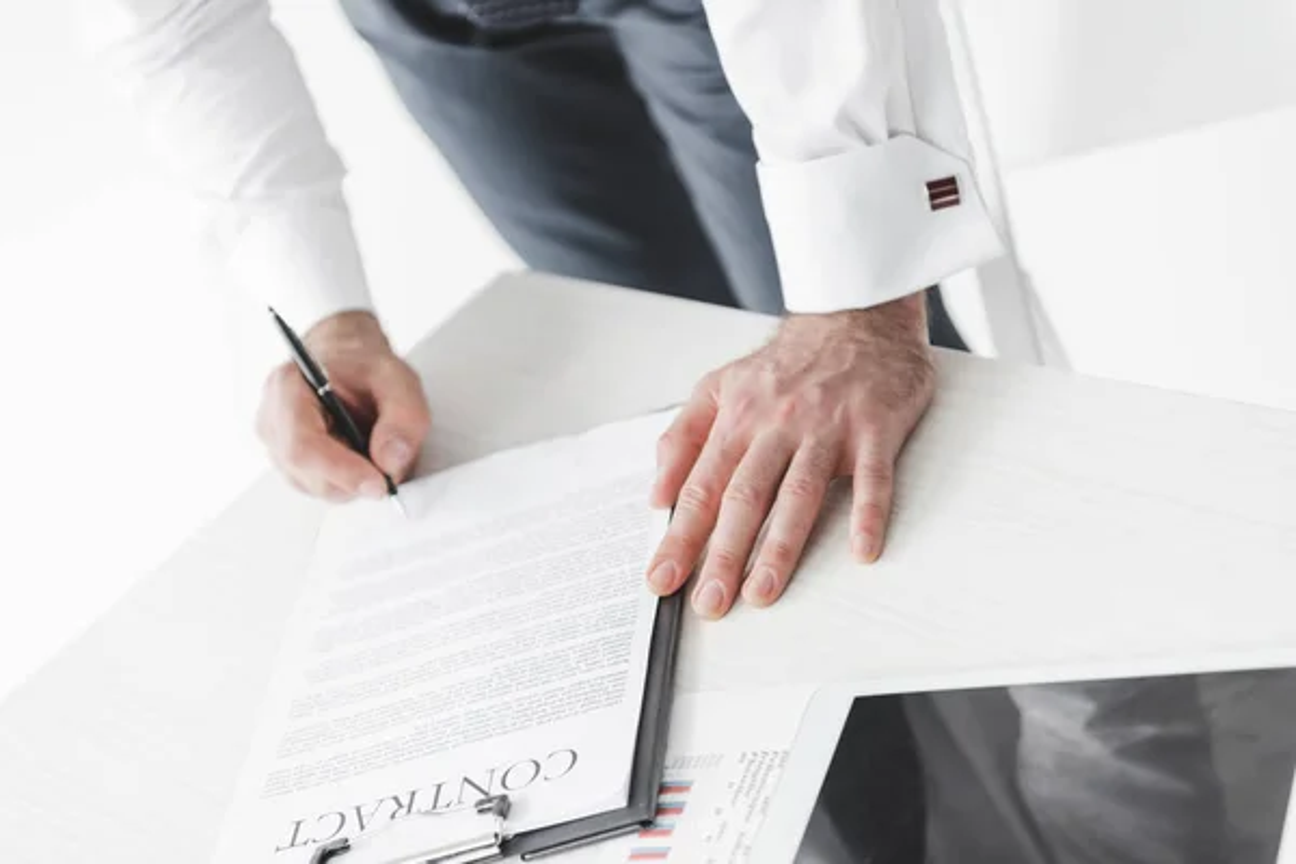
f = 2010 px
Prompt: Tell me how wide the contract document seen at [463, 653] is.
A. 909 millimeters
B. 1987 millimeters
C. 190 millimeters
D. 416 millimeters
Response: C

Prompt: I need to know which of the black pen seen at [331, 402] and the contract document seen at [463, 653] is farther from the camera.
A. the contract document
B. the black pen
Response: B

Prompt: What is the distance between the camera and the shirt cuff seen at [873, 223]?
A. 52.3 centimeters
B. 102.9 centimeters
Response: B

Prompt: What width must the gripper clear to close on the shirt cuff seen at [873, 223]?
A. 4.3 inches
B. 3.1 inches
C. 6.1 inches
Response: A

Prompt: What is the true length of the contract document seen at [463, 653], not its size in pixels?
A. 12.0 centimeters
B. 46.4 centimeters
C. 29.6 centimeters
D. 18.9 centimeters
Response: C

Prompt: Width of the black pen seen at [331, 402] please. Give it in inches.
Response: 0.4 inches

